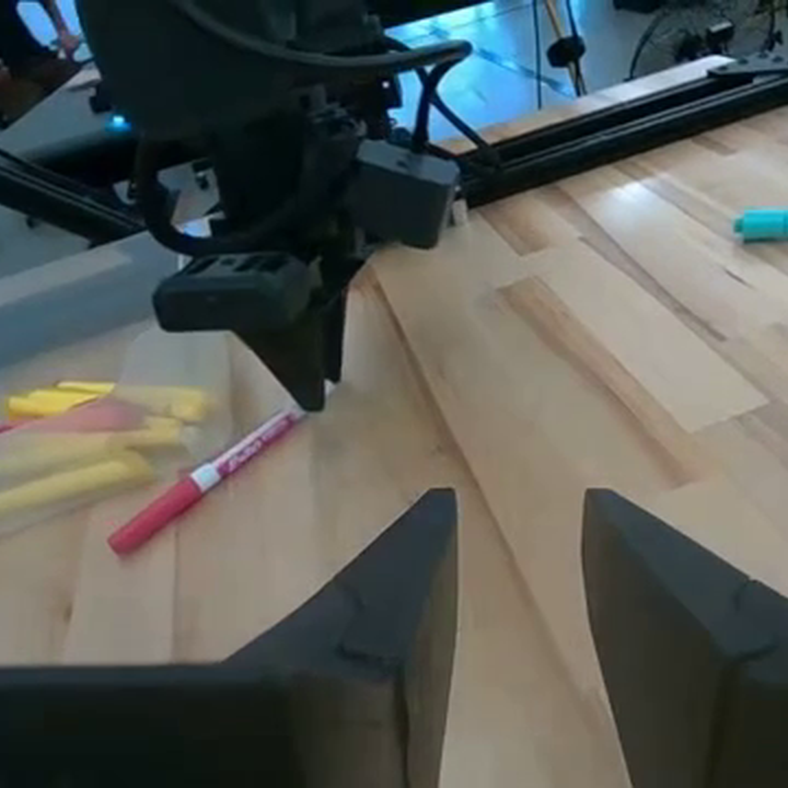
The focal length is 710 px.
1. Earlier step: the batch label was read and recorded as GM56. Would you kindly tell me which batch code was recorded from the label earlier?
GM56
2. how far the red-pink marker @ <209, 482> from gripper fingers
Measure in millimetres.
276
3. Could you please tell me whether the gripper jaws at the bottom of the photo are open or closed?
They are open.
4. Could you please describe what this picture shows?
A black robot gripper reaches toward a red marker on a wooden tabletop, beside a translucent bag holding yellow items, with another gripper's dark jaws in the foreground.
